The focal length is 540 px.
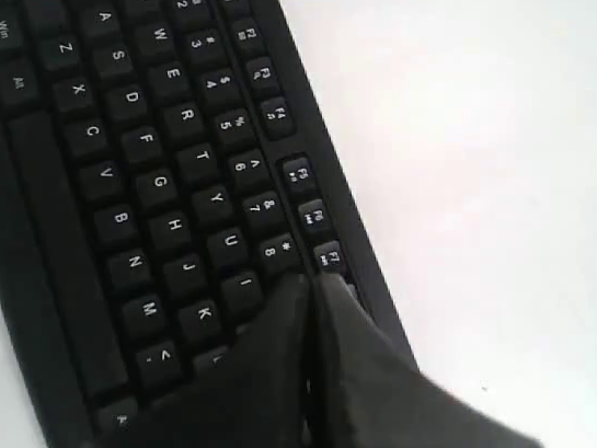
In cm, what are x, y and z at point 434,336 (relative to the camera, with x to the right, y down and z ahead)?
(6.1, 5.0, 24.5)

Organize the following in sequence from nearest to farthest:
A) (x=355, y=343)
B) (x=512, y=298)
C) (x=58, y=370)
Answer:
(x=355, y=343) → (x=58, y=370) → (x=512, y=298)

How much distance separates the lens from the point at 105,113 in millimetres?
226

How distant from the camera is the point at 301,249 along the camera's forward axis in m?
0.227

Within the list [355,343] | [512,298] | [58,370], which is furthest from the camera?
[512,298]

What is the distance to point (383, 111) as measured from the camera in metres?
0.257

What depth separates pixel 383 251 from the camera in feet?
0.813

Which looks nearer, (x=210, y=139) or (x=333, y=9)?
(x=210, y=139)

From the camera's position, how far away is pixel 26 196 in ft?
0.716

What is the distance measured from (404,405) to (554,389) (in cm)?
21.4

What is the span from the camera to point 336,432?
0.200 feet

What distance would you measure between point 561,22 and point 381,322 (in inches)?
7.10

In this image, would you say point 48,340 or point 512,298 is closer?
point 48,340

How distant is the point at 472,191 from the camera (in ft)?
0.841

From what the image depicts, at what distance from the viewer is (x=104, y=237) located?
21.7cm

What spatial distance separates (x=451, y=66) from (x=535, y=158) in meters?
0.061

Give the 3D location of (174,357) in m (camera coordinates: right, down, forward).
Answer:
(-0.048, 0.051, 0.214)

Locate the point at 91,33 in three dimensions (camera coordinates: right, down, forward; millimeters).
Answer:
(-88, -81, 227)

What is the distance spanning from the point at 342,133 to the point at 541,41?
0.115 metres

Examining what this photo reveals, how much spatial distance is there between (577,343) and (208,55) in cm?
21.1

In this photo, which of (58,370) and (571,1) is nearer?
(58,370)

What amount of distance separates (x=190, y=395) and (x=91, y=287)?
0.160 meters

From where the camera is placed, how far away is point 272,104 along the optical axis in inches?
9.14
